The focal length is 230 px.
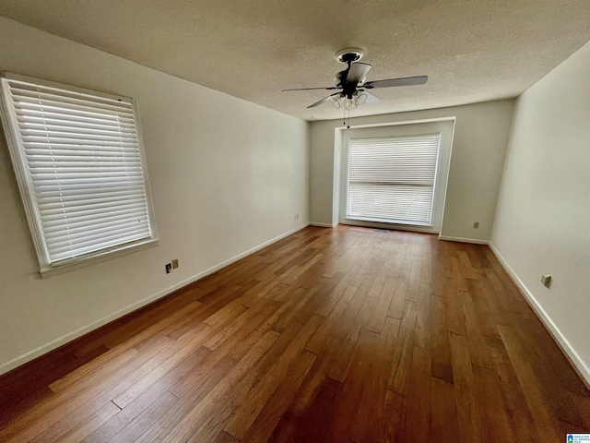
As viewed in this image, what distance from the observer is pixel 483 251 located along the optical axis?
12.7ft

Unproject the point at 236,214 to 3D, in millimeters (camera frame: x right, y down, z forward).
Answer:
(-872, -103, 3480)

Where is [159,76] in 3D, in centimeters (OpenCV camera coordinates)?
(-136, -145, 233)

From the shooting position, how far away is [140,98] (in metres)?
2.21

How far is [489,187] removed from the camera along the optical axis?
3.96 meters

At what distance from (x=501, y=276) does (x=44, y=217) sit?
15.6ft

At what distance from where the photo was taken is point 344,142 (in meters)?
5.48

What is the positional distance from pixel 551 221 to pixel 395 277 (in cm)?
156

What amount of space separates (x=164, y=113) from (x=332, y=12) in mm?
1852

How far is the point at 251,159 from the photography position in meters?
3.64

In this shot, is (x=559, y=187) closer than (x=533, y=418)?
No

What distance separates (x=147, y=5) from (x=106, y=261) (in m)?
1.96

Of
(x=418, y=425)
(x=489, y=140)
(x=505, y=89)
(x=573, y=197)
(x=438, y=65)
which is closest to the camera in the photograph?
(x=418, y=425)

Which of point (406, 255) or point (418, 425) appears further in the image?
point (406, 255)

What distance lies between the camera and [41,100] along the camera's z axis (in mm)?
1656

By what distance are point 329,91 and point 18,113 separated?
290cm

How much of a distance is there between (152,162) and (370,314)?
8.64 feet

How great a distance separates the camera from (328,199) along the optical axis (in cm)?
542

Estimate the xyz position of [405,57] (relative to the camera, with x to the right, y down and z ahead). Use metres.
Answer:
(0.99, -1.47, 2.10)

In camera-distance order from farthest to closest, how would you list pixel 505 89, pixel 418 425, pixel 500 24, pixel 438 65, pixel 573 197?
pixel 505 89 > pixel 438 65 > pixel 573 197 > pixel 500 24 > pixel 418 425

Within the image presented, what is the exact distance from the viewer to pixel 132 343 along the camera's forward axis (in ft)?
6.30

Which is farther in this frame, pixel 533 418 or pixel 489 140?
pixel 489 140

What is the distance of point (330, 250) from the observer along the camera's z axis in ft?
13.1
